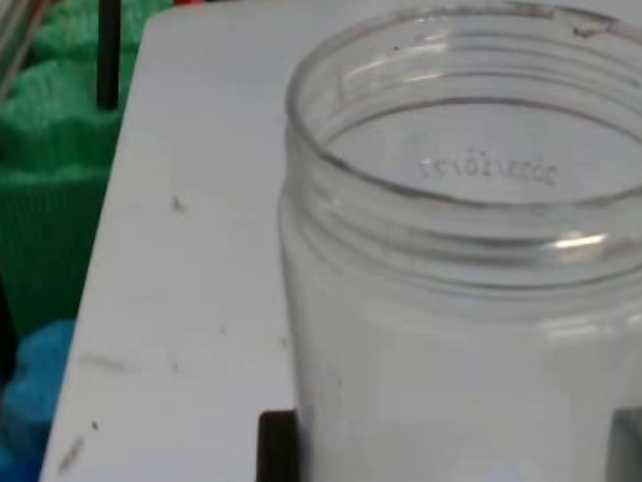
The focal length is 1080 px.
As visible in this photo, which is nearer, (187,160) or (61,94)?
(187,160)

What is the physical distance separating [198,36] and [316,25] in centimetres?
8.1

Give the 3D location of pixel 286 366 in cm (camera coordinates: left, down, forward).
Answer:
(1.4, 5.0, 42.9)

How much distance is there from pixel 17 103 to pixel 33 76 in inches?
1.73

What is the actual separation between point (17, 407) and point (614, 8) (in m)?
0.477

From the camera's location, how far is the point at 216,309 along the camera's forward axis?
18.37 inches

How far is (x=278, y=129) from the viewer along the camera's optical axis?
61.1cm

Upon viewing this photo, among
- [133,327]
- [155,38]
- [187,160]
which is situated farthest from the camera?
[155,38]

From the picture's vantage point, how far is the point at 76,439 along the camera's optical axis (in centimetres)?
40.1

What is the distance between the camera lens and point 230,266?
49.6cm

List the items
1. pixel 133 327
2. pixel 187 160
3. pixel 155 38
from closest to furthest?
pixel 133 327
pixel 187 160
pixel 155 38

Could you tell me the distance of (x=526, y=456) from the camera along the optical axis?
14.3 cm

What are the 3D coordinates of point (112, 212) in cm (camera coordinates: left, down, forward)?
(10.6, -1.5, 54.5)

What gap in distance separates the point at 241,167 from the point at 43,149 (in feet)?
0.828

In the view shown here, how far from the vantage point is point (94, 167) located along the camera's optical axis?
0.783 metres

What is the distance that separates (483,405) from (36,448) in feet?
2.075

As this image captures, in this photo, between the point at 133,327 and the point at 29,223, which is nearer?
the point at 133,327

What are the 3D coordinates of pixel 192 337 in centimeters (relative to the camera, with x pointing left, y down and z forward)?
(5.4, 4.1, 45.0)

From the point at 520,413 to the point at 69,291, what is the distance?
71.8 centimetres

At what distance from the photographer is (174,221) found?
53.4cm

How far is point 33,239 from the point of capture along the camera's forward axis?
2.608 ft

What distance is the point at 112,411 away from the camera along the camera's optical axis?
0.414m

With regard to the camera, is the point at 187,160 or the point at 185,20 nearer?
the point at 187,160
